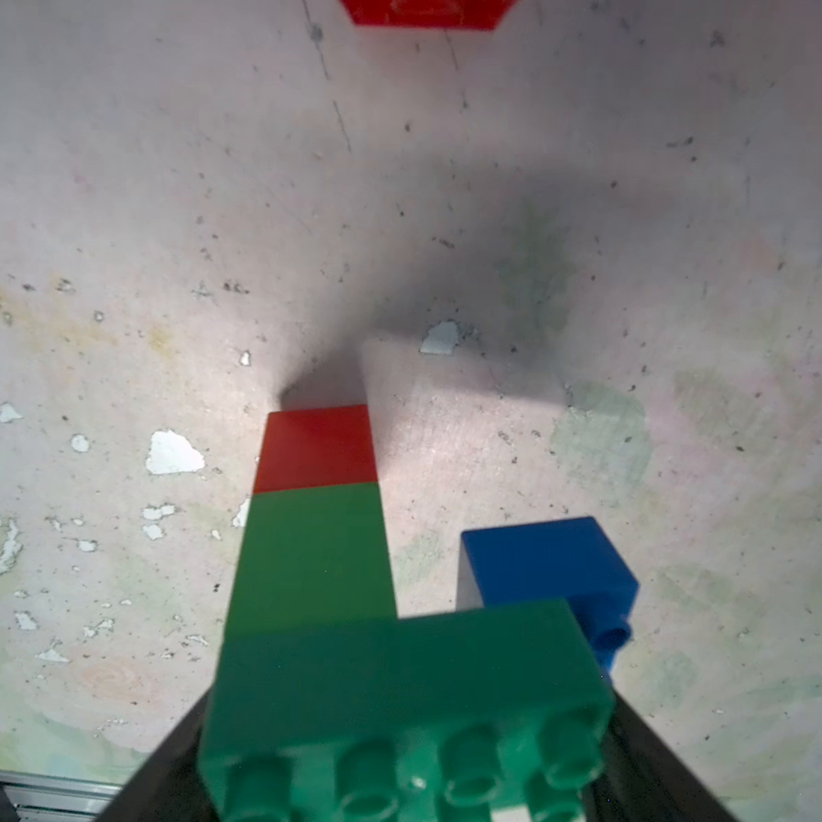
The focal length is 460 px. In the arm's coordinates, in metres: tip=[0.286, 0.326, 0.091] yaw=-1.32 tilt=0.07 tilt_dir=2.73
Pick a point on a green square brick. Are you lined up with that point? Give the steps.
Green square brick: pixel (441, 717)
Going straight down, the gripper lands at: (407, 462)
Error right in the picture ≈ 0.007 m
Error up in the picture ≈ 0.028 m (as if seen from straight overhead; perspective puts the point's pixel below the landing spot)
Picture right, in the arm's axes = (cos(yaw), sin(yaw)) = (cos(-1.32), sin(-1.32)) = (0.248, -0.969)
Picture up, in the arm's axes = (-sin(yaw), cos(yaw)) = (0.969, 0.248)
Move = error right · picture right + error up · picture up = 0.007 · (0.248, -0.969) + 0.028 · (0.969, 0.248) = (0.029, 0.000) m
New position = tip + move = (0.286, 0.326) + (0.029, 0.000) = (0.315, 0.326) m
Distance to move = √(0.029² + 0.000²) = 0.029 m
Lined up (within 0.02 m)? 0.029 ≥ 0.02, so no
